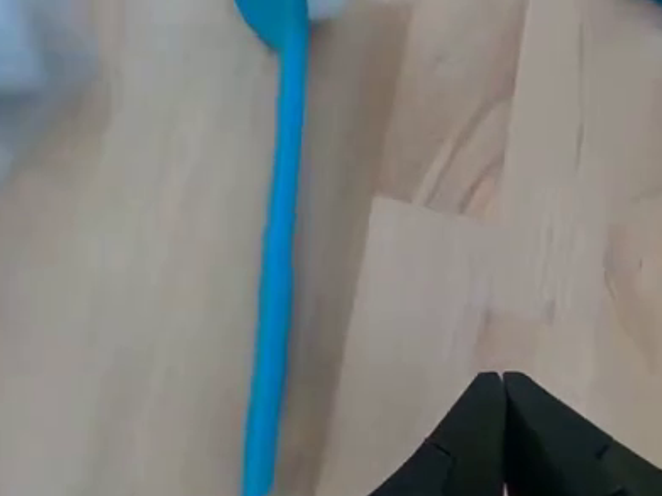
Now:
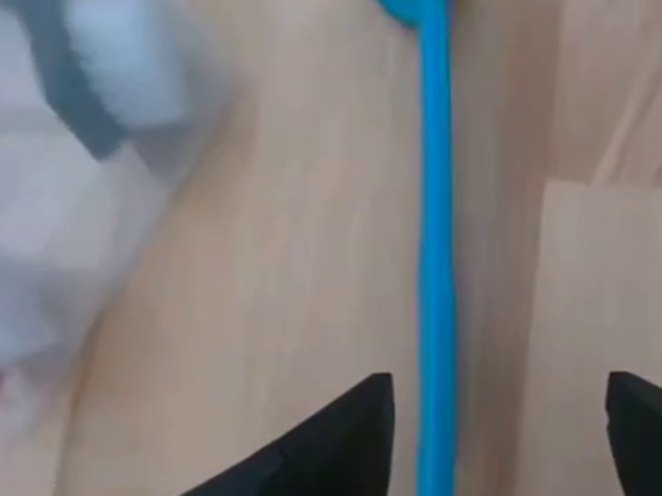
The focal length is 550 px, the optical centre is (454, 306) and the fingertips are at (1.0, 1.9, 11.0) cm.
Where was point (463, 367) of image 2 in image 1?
[292, 345]
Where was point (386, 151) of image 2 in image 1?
[240, 152]
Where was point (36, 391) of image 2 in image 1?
out of view
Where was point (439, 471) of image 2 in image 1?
[266, 424]
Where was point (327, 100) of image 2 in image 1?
[187, 97]
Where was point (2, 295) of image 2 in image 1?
out of view
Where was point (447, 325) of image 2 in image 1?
[281, 309]
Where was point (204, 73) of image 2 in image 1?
[60, 48]
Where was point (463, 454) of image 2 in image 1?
[286, 414]
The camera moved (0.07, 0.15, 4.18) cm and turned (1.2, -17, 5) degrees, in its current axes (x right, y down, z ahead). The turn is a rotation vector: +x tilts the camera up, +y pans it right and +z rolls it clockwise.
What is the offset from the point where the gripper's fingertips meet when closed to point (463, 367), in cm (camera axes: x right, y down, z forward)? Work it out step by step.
In image 1: (292, 345)
Lens distortion: small, but the shift is too small to rely on once the turn is undone
Depth ≈ 15.9 cm
Right of the camera = (x - centre x) × depth / focal length = (463 - 454) × 15.9 / 550 = 0.3 cm
Down from the camera = (y - centre y) × depth / focal length = (367 - 306) × 15.9 / 550 = 1.8 cm
Offset = (right, down, depth) - fingertips = (0.3, 1.8, 15.9) - (1.0, 1.9, 11.0) = (-0.7, -0.1, 4.9) cm
If I closed now, would that point be between the fingertips? no
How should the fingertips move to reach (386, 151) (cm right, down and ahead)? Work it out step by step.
In image 1: (240, 152)
Lens distortion: small
With the camera's turn undone = (240, 152) rotated by (-1.2, 17, -5) degrees = (403, 185)
Disparity in y = 185 - 151 = 34 px
Pixels from centre = 185 - 306 = -121 px
Depth = (focal length × move down - pixels from centre × move ahead) / disparity = (550 × 0.15 - (-121) × 4.18) / 34 = (82.5 - (-505.78)) / 34 = 588.28 / 34 = 17.3 cm
Right of the camera = (x - centre x) × depth / focal length = (386 - 454) × 17.3 / 550 = -2.1 cm
Down from the camera = (y - centre y) × depth / focal length = (151 - 306) × 17.3 / 550 = -4.9 cm
Offset = (right, down, depth) - fingertips = (-2.1, -4.9, 17.3) - (1.0, 1.9, 11.0) = (-3.1, -6.8, 6.3) cm
If I closed now, would that point be between the fingertips? no
